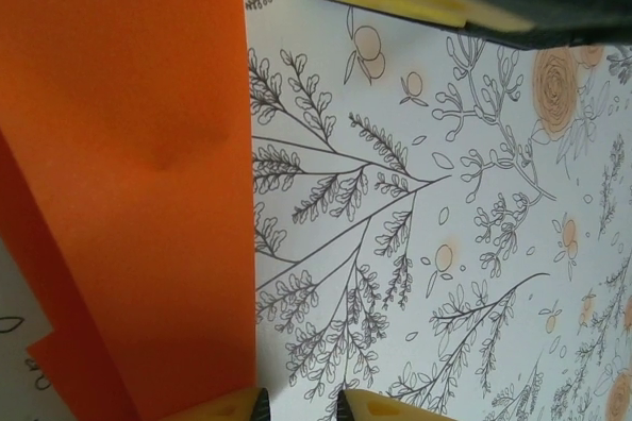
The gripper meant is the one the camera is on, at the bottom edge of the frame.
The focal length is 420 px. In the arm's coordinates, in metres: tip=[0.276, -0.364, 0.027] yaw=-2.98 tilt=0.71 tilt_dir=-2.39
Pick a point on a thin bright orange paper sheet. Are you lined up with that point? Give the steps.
Thin bright orange paper sheet: pixel (117, 100)
Spot straight below the gripper: (277, 392)
Offset right in the picture ≈ -0.035 m
Offset up in the picture ≈ 0.063 m
Picture right, in the arm's axes = (cos(yaw), sin(yaw)) = (cos(-2.98), sin(-2.98)) = (-0.987, -0.161)
Picture up, in the arm's axes = (-sin(yaw), cos(yaw)) = (0.161, -0.987)
Move = offset right × picture right + offset up × picture up = -0.035 × (-0.987, -0.161) + 0.063 × (0.161, -0.987) = (0.045, -0.057) m
Target = tip + move = (0.276, -0.364) + (0.045, -0.057) = (0.321, -0.421) m
Length of the move = √(0.045² + (-0.057)²) = 0.073 m
Lined up (within 0.02 m)? 0.073 ≥ 0.02, so no
